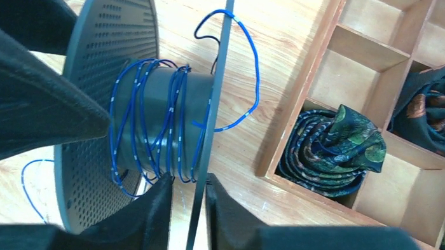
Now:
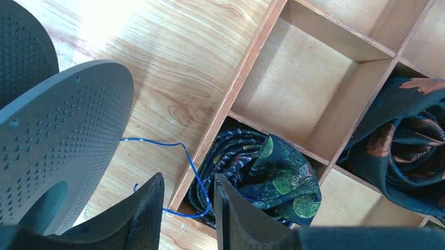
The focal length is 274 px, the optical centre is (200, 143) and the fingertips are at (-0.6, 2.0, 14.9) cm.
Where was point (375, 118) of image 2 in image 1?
[407, 94]
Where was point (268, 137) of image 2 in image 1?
[340, 107]
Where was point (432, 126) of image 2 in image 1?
out of view
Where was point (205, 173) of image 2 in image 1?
[291, 144]
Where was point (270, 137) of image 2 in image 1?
[342, 106]
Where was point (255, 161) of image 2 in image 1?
[332, 126]
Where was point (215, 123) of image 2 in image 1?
[297, 105]
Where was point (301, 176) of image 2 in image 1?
[369, 129]
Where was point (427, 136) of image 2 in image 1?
out of view
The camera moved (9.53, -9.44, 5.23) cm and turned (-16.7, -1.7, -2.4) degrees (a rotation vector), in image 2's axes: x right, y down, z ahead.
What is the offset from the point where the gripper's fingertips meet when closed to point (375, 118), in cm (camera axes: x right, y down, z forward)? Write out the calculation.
Same point in image 1: (407, 94)
Lens distortion: small
Corrected for the turn = (407, 94) rotated by (16.7, 1.7, 2.4) degrees = (446, 12)
Shift in y = 12 - 118 = -106 px
Pixels from centre = 12 - 143 = -131 px
Depth = (focal length * move down - pixels from centre * move ahead) / shift = (274 * (-9.44) - (-131) * 5.23) / (-106) = (-2586.56 - (-685.13)) / (-106) = -1901.43 / (-106) = 17.9 cm
Right of the camera = (x - centre x) * depth / focal length = (375 - 200) * 17.9 / 274 = 11.4 cm
Down from the camera = (y - centre y) * depth / focal length = (118 - 143) * 17.9 / 274 = -1.6 cm
Offset = (right, down, depth) - fingertips = (11.4, -1.6, 17.9) - (-0.6, 2.0, 14.9) = (12.0, -3.6, 3.0) cm
Between the fingers? no
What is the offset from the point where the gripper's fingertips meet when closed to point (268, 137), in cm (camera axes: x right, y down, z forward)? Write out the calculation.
Same point in image 1: (340, 107)
Lens distortion: small
Corrected for the turn = (340, 107) rotated by (16.7, 1.7, 2.4) degrees = (366, 26)
Shift in y = 26 - 137 = -111 px
Pixels from centre = 26 - 143 = -117 px
Depth = (focal length * move down - pixels from centre * move ahead) / shift = (274 * (-9.44) - (-117) * 5.23) / (-111) = (-2586.56 - (-611.91)) / (-111) = -1974.65 / (-111) = 17.8 cm
Right of the camera = (x - centre x) * depth / focal length = (268 - 200) * 17.8 / 274 = 4.4 cm
Down from the camera = (y - centre y) * depth / focal length = (137 - 143) * 17.8 / 274 = -0.4 cm
Offset = (right, down, depth) - fingertips = (4.4, -0.4, 17.8) - (-0.6, 2.0, 14.9) = (5.0, -2.4, 2.9) cm
Between the fingers? no
